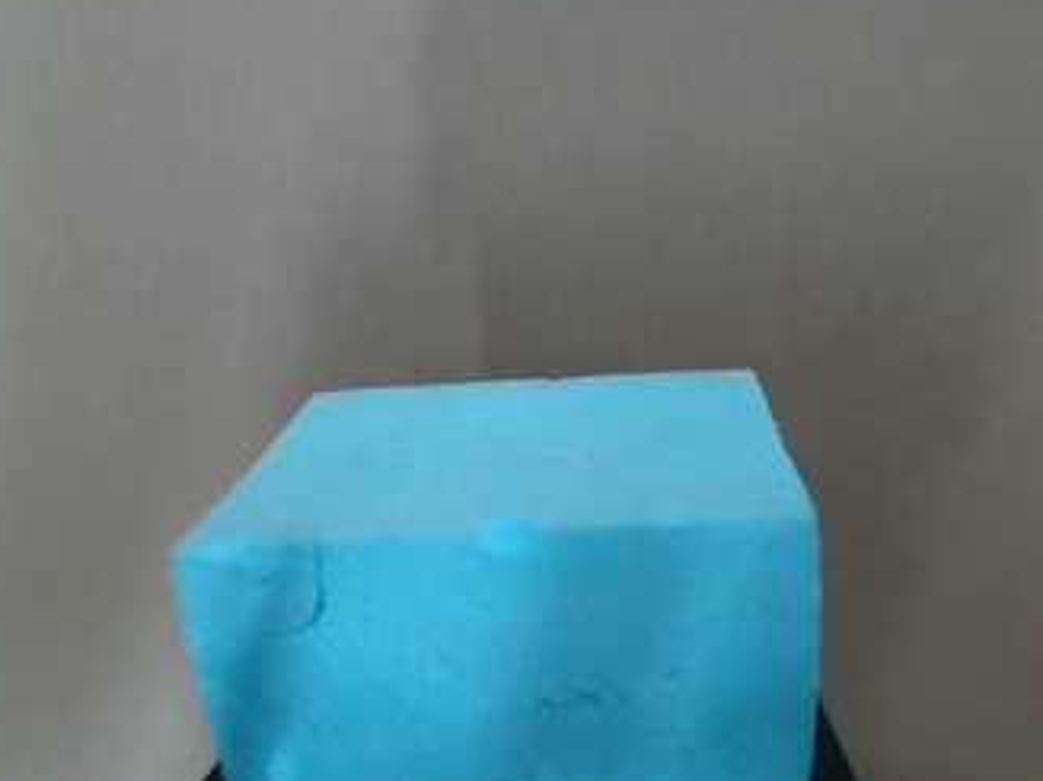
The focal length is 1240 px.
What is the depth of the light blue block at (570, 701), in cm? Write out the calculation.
Actual size ≈ 6.1 cm
Edges: (205, 701), (814, 701)
Size in pixels = 814 − 205 = 609 px
Depth = focal length × actual size / size in pixels = 1240 × 6.1 / 609 = 12.4 cm
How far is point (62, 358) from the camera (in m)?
0.23
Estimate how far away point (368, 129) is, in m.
0.22
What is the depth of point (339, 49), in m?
0.21
